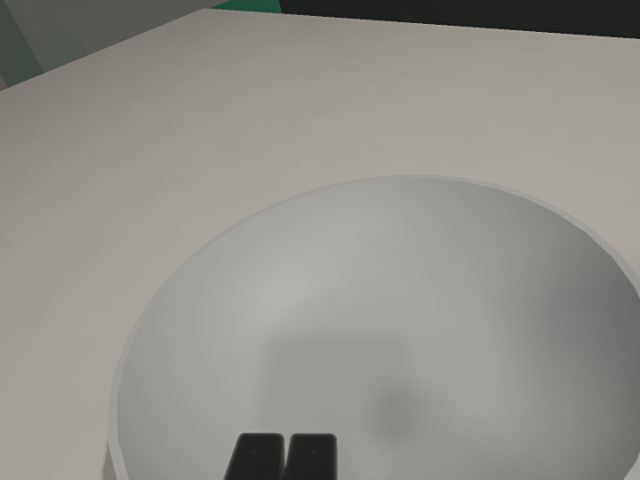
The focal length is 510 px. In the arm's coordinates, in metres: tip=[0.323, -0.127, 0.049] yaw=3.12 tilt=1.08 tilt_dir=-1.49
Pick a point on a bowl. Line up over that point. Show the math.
Bowl: pixel (391, 340)
Going straight down, the gripper lands: below the picture
Offset right in the picture: about 0.018 m
Offset up in the picture: about 0.088 m
Picture right, in the arm's axes = (cos(yaw), sin(yaw)) = (cos(3.12), sin(3.12)) = (-1.000, 0.022)
Picture up, in the arm's axes = (-sin(yaw), cos(yaw)) = (-0.022, -1.000)
Move = offset right * picture right + offset up * picture up = 0.018 * (-1.000, 0.022) + 0.088 * (-0.022, -1.000) = (-0.020, -0.088) m
New position = tip + move = (0.323, -0.127) + (-0.020, -0.088) = (0.303, -0.215) m
Length of the move = sqrt((-0.020)^2 + (-0.088)^2) = 0.090 m
Lined up before the move (within 0.02 m)? 0.090 >= 0.02, so no
